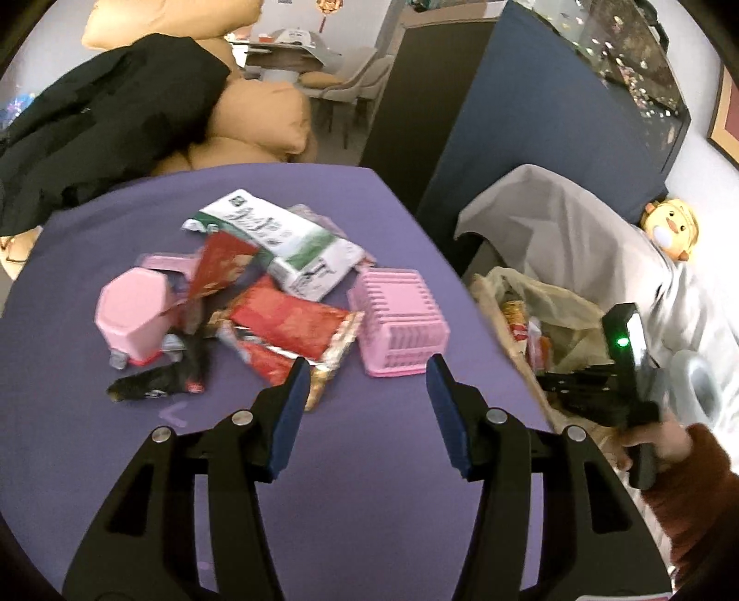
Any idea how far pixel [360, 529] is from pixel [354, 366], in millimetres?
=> The distance is about 109 mm.
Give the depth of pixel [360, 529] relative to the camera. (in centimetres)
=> Approximately 11.6 cm.
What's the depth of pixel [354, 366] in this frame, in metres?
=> Looks like 0.192 m.
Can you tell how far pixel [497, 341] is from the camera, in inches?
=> It's about 9.3 in away.
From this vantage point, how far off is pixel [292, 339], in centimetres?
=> That's 16.6 cm.
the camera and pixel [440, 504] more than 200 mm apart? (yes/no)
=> No.
